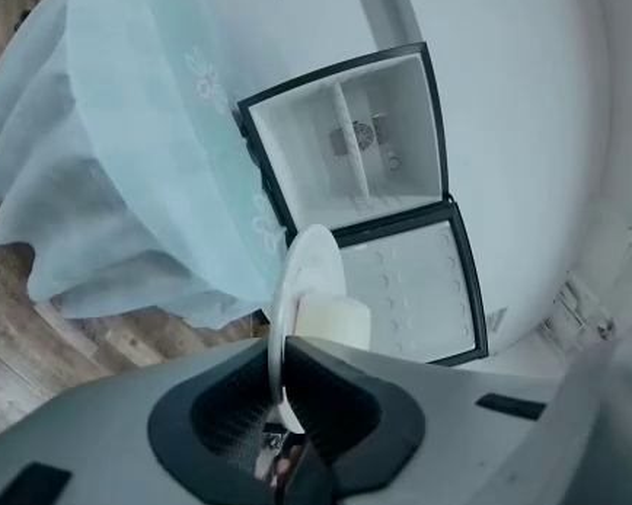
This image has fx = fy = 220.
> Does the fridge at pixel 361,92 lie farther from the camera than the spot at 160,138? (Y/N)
Y
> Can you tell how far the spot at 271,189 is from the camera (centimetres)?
It's roughly 53.4 centimetres from the lens.
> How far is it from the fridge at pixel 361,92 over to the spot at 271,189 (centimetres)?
It comes to 41.0 centimetres.
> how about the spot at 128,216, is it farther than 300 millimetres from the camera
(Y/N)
N
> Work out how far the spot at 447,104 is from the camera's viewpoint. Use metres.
About 0.836 metres from the camera.
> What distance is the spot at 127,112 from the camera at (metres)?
I'd estimate 0.152 metres.
